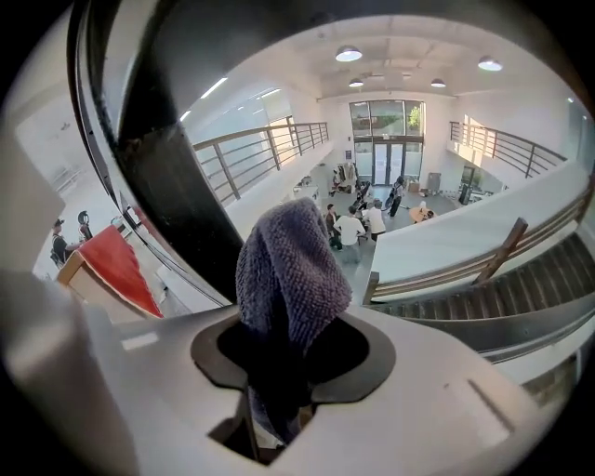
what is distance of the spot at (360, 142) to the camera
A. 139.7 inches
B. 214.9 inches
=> B
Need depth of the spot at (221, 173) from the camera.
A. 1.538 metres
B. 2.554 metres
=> A
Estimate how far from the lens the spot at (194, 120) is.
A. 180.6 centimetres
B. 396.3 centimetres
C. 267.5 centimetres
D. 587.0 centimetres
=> B
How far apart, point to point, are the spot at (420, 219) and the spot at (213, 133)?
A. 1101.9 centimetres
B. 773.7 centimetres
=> B
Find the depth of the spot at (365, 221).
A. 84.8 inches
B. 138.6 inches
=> B
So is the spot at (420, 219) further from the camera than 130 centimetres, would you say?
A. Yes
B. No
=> A
